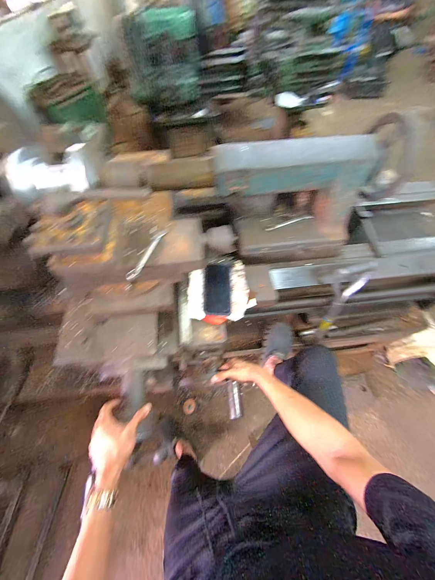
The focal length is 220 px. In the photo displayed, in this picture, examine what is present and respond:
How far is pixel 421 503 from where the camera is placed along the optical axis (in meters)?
0.26

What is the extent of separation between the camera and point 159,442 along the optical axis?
1200 millimetres

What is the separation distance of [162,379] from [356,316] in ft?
3.43

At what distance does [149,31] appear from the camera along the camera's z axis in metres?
1.67

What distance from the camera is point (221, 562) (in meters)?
0.39

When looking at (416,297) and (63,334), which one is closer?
(63,334)

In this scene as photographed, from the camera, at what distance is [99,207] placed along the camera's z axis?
0.47m

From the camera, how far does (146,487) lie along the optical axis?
43.51 inches

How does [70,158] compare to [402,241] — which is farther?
[402,241]

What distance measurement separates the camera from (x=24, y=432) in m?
1.07

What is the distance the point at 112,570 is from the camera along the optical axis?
941 mm

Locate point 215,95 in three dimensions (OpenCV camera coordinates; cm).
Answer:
(-1.6, -181.8, 206.2)

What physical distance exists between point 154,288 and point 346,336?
1167 millimetres

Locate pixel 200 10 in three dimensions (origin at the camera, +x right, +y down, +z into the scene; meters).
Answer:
(-0.124, -2.058, 1.627)

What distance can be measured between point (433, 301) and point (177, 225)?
1.10m

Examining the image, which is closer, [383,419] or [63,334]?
[63,334]

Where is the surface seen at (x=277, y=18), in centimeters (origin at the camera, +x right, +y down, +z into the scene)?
(44.6, -201.8, 164.1)

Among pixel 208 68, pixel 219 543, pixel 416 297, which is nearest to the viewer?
pixel 219 543

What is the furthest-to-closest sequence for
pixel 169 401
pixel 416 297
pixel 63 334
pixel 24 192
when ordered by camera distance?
pixel 169 401
pixel 416 297
pixel 63 334
pixel 24 192

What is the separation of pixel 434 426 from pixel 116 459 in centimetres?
172.5

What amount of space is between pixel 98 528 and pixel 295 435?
1.184 feet

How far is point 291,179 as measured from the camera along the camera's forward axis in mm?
593

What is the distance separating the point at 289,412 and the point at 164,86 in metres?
2.60
